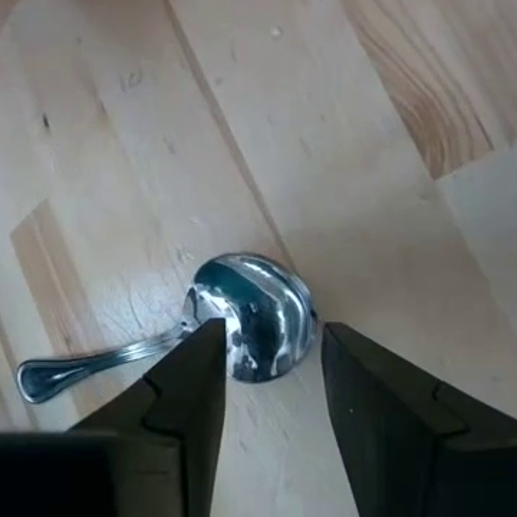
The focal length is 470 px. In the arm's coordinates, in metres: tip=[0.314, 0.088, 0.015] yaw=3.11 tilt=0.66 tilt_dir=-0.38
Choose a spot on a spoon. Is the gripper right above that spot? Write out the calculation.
Spoon: at (254, 319)
Spot straight below the gripper: (327, 314)
Gap right in the image: about -0.015 m
Gap up in the image: about 0.000 m
Image right, in the arm's axes = (cos(yaw), sin(yaw)) = (cos(3.11), sin(3.11)) = (-1.000, 0.032)
Image up, in the arm's axes = (-sin(yaw), cos(yaw)) = (-0.032, -1.000)
Move = gap right * image right + gap up * image up = -0.015 * (-1.000, 0.032) + 0.000 * (-0.032, -1.000) = (0.015, 0.000) m
Goal = tip + move = (0.314, 0.088) + (0.015, 0.000) = (0.329, 0.088) m
Length of the move = sqrt(0.015^2 + 0.000^2) = 0.015 m
Lined up (within 0.02 m)? 0.015 < 0.02, so yes
